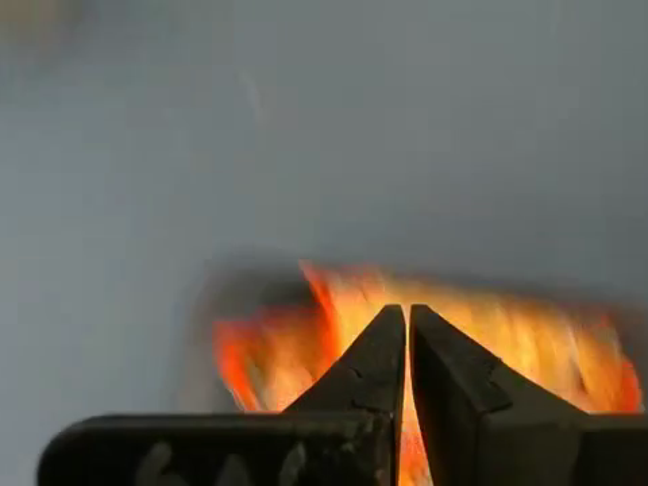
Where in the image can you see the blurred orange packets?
(539, 343)

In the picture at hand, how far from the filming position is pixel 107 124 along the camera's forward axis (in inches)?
10.89

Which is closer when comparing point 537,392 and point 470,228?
point 537,392

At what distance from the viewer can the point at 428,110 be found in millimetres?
260

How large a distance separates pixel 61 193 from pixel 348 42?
0.643 ft

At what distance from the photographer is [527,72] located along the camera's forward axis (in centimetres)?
25.6

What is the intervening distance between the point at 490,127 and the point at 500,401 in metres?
0.232

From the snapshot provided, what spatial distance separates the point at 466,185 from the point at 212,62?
0.560 ft

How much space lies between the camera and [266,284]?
0.263 metres

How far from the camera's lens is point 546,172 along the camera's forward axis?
25.3 cm

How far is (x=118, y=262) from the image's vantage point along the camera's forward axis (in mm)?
274

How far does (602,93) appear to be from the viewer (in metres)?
0.251

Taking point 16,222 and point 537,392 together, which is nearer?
point 537,392

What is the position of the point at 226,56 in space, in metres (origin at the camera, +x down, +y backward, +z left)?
(-0.113, -0.272, 0.058)

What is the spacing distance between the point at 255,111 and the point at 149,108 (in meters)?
0.064

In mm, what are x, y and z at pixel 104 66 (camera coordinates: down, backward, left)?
(-107, -278, 132)

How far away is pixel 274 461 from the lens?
3.6 cm
